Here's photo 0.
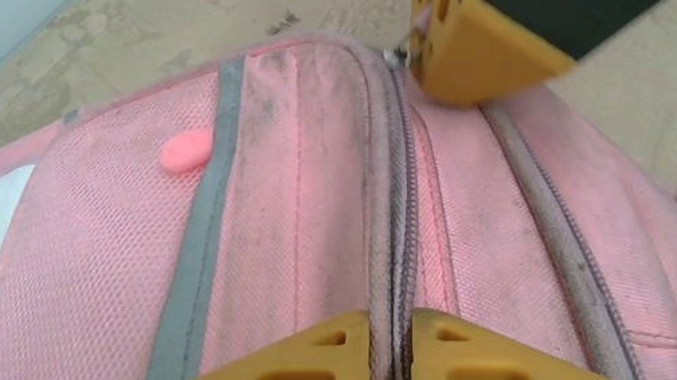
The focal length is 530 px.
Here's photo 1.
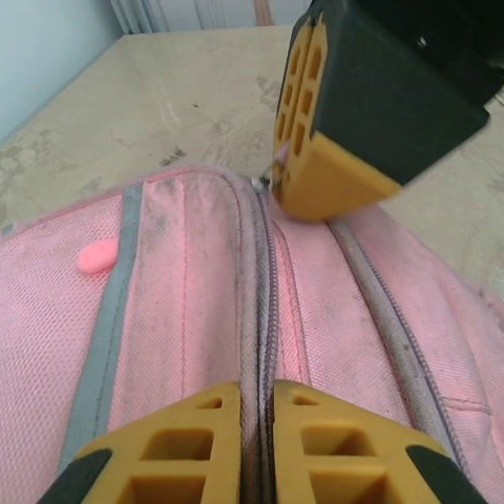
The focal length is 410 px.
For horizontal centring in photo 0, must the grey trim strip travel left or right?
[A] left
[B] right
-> [B] right
